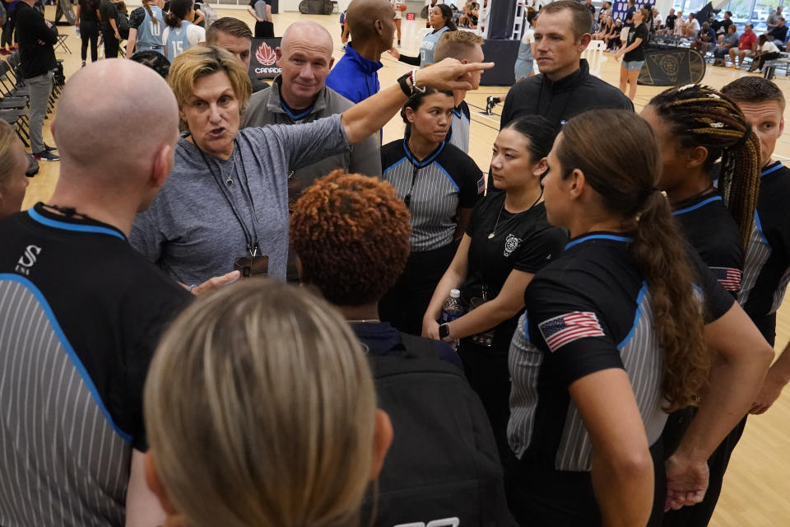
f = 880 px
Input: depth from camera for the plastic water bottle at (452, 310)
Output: 2.27 m
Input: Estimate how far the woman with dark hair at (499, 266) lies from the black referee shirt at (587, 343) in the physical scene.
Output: 0.71 m
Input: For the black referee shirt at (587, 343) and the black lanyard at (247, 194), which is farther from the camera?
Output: the black lanyard
